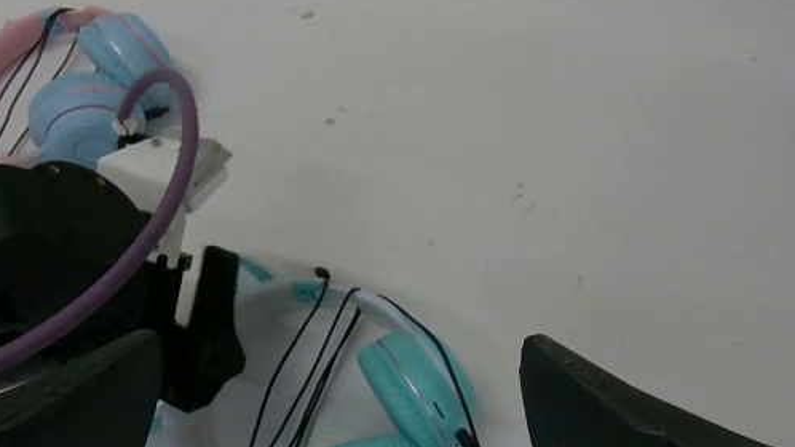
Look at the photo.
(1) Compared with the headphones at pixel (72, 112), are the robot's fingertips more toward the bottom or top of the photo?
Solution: The robot's fingertips are nearer the bottom of the photo than the headphones at pixel (72, 112).
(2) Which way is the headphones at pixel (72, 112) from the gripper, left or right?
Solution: The answer is left.
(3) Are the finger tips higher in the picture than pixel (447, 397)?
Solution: Yes.
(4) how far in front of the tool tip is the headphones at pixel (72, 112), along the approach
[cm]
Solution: Estimated 31.7 cm.
